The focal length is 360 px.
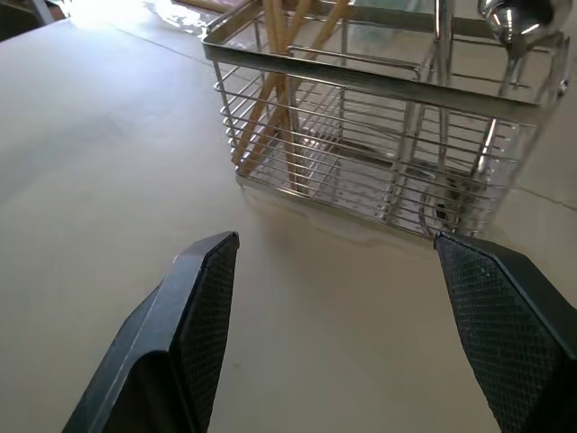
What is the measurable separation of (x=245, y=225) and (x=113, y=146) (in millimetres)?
204

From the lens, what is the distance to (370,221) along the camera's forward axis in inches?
11.48

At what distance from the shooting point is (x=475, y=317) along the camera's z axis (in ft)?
0.259

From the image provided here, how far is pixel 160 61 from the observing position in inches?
21.14

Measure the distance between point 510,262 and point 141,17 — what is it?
2.525 feet

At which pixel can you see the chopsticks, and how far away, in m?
(271, 81), 0.275 m

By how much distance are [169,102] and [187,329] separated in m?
0.450

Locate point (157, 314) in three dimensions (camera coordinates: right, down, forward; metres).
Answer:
(-0.023, 0.017, 0.063)

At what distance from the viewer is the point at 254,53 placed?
214mm

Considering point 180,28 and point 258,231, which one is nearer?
point 258,231

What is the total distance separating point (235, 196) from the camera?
34.0 cm

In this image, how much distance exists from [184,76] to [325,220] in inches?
13.01

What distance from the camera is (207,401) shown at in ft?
0.230

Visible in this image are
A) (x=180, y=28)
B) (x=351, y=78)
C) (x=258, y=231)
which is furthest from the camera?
(x=180, y=28)

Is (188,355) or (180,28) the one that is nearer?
(188,355)

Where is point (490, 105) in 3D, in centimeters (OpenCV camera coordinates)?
(9.8, -5.2, 16.7)

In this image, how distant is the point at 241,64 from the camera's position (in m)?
0.222

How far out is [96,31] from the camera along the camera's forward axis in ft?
2.099

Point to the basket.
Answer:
(379, 153)
